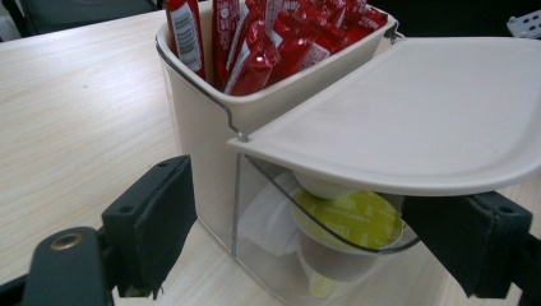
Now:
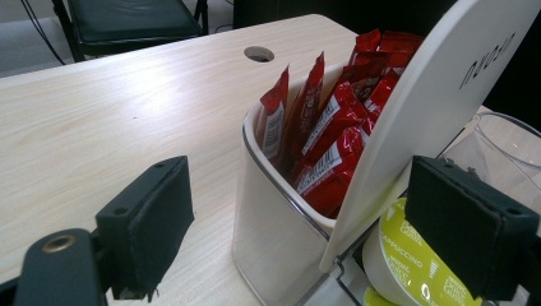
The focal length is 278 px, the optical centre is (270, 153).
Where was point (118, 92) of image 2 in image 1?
[66, 64]
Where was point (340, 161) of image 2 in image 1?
[248, 52]
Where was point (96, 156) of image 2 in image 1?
[43, 122]
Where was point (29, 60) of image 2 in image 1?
out of view
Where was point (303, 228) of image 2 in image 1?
[212, 114]
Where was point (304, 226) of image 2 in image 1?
[212, 110]
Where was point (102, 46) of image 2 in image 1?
hidden
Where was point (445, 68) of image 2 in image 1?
out of view
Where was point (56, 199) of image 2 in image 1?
[0, 163]
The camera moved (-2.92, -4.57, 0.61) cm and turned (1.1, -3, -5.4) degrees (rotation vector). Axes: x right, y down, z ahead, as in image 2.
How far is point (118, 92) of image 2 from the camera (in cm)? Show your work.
Same point in image 1: (66, 64)
Lens distortion: small
With the camera's turn undone = (66, 64) rotated by (-1.1, 3, 5.4) degrees = (97, 56)
Parallax in y = 56 - 92 = -36 px
Pixels from centre = 56 - 153 = -97 px
Depth = (focal length * move down - pixels from centre * move ahead) / parallax = (278 * (-4.57) - (-97) * 0.61) / (-36) = (-1270.46 - (-59.17)) / (-36) = -1211.29 / (-36) = 33.6 cm
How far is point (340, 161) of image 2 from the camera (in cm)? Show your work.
Same point in image 1: (248, 52)
Lens distortion: small
With the camera's turn undone = (248, 52) rotated by (-1.1, 3, 5.4) degrees = (272, 57)
Parallax in y = 57 - 161 = -104 px
Pixels from centre = 57 - 153 = -96 px
Depth = (focal length * move down - pixels from centre * move ahead) / parallax = (278 * (-4.57) - (-96) * 0.61) / (-104) = (-1270.46 - (-58.56)) / (-104) = -1211.9 / (-104) = 11.7 cm
